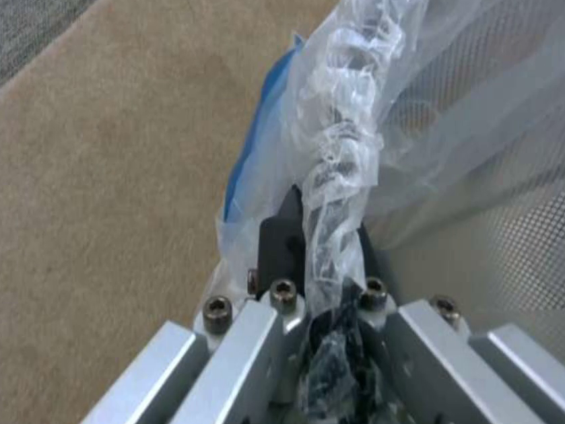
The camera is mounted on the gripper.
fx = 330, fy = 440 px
How far away from the viewer does the surface at <100, 301> sit?
Answer:
roughly 13.4 in
Which is further off, the surface at <227, 79> or the surface at <539, 169>?
Answer:
the surface at <227, 79>
Need the camera-distance difference: the surface at <471, 287> minus the surface at <279, 245>.
Answer:
roughly 4.3 in
Estimate the distance that separates the surface at <471, 287> and the surface at <539, 169>.
Answer:
roughly 2.7 in
How much is the distance from the surface at <551, 196> to the surface at <279, 245>?
Answer:
roughly 7.0 in
Report the point-to-point distance between the surface at <537, 274> and the surface at <100, 301>.
Answer:
roughly 14.8 in
